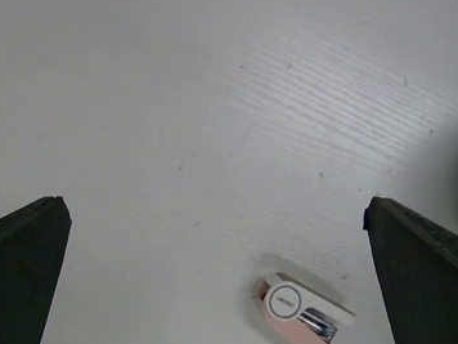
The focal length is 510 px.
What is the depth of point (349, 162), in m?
0.355
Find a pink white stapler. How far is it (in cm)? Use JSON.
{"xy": [302, 315], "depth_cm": 32.4}
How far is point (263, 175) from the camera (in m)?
0.345
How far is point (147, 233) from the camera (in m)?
0.330
